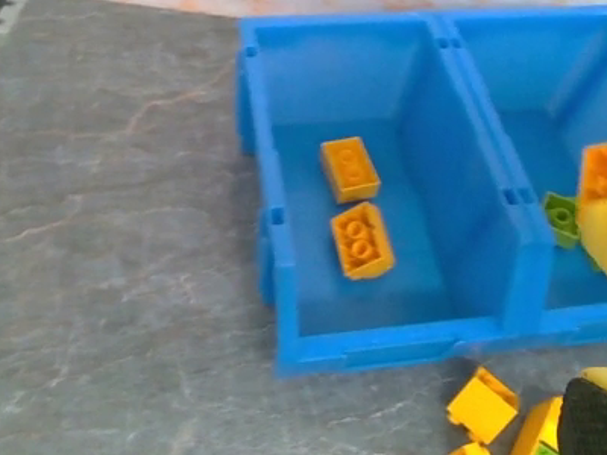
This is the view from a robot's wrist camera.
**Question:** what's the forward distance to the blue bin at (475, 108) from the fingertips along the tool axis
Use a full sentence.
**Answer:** The blue bin lies ahead of the gripper tips, along the gripper axis, by 12.4 inches.

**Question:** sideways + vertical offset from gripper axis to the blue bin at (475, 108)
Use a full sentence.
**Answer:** To line the gripper up with the blue bin at (475, 108) in its own frame, it should move 5.4 inches right and 2.5 inches down.

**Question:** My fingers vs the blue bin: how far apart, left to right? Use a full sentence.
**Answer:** In the left-right direction, the blue bin is displaced from the claw by 5.4 inches right.

